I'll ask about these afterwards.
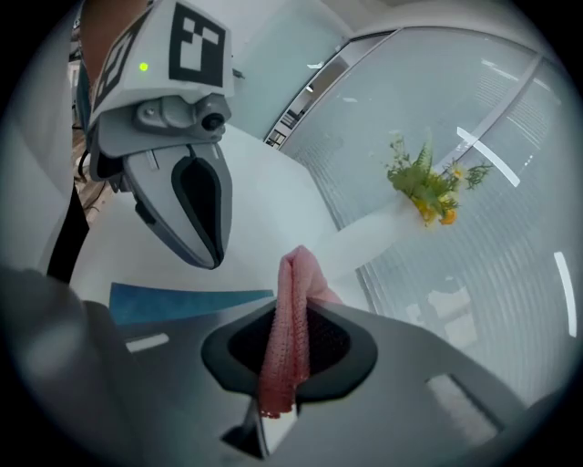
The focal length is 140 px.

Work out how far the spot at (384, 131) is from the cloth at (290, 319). approximately 0.748 metres
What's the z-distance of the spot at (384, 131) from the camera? approximately 0.466 metres
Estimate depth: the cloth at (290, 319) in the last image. approximately 0.085 metres
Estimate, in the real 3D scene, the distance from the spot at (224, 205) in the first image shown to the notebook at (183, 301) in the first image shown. approximately 0.133 metres
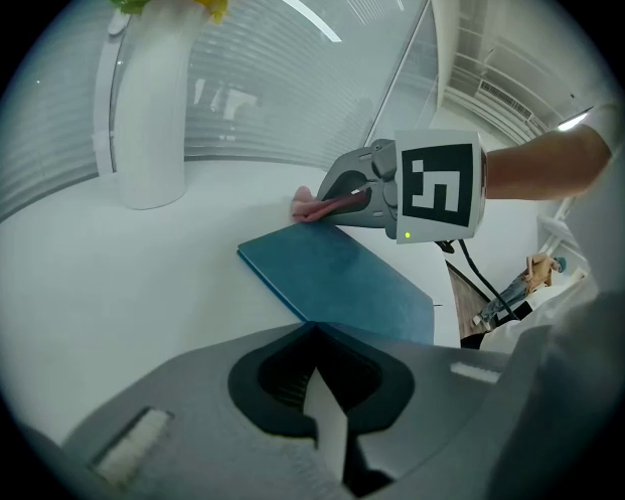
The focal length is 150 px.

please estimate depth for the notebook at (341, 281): approximately 0.158 metres
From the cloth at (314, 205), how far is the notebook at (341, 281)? approximately 0.115 metres
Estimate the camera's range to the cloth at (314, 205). approximately 0.212 metres
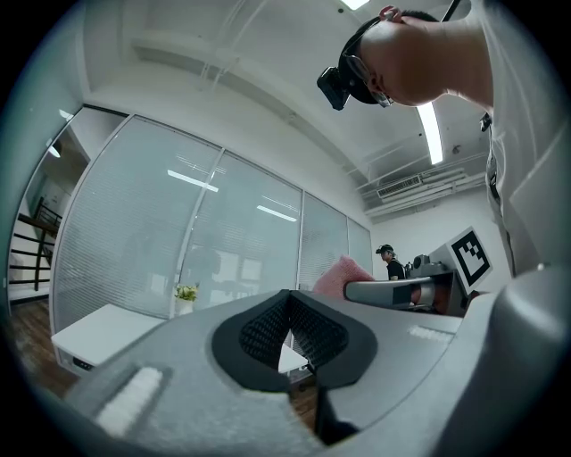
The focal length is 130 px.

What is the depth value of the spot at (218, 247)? approximately 1.072 metres
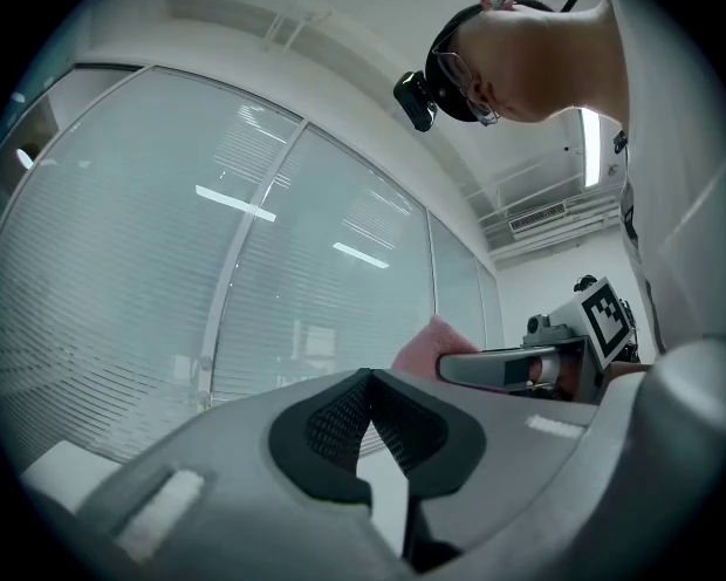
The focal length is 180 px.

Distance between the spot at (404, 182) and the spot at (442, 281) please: approximately 0.872 metres
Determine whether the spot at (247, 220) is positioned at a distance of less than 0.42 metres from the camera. no
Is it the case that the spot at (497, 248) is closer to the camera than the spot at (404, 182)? no
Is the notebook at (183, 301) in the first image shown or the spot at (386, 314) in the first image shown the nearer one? the notebook at (183, 301) in the first image shown
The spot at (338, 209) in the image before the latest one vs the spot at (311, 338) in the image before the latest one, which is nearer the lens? the spot at (311, 338) in the image before the latest one
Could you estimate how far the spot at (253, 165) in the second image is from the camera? approximately 0.372 metres
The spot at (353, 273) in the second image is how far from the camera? approximately 0.175 metres
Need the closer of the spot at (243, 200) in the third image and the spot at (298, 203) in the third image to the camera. the spot at (243, 200) in the third image
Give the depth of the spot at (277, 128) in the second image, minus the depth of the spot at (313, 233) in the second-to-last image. -1.409 metres
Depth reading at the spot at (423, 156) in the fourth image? approximately 1.791 metres
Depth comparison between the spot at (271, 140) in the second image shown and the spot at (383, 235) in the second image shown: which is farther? the spot at (271, 140) in the second image shown
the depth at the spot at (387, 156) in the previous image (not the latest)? approximately 2.173 metres
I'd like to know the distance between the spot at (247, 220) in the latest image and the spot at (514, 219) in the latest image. approximately 3.361 metres
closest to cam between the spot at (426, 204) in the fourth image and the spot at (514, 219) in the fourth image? the spot at (426, 204) in the fourth image
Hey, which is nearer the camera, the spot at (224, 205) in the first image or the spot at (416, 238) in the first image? the spot at (224, 205) in the first image
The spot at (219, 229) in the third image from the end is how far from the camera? approximately 0.157 metres
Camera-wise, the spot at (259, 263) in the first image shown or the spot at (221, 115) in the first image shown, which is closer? the spot at (221, 115) in the first image shown
